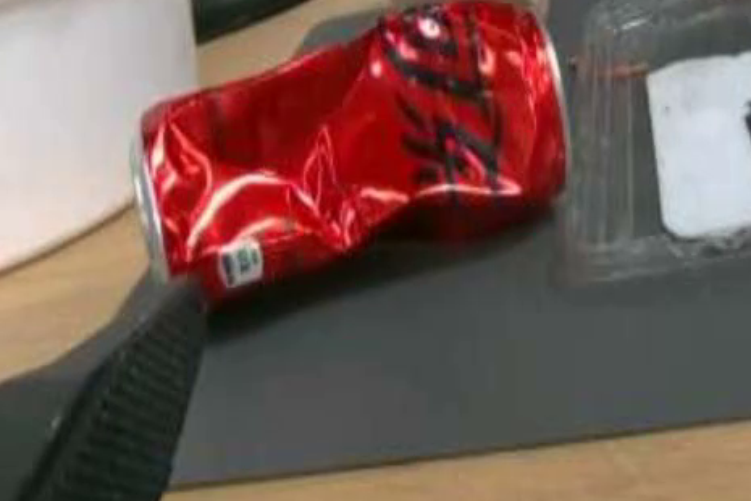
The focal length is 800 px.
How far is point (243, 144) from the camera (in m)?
0.26
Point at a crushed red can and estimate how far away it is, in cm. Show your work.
Pixel: (423, 126)
Endpoints: (137, 200), (561, 92)
Span in pixels = √((561 − 137)² + (200 − 92)²) = 438 px
Real span ≈ 13.6 cm
Depth = focal length × real span / span in pixels = 800 × 13.6 / 438 = 24.8 cm
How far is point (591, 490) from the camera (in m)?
0.18
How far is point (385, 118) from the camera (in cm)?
26.0
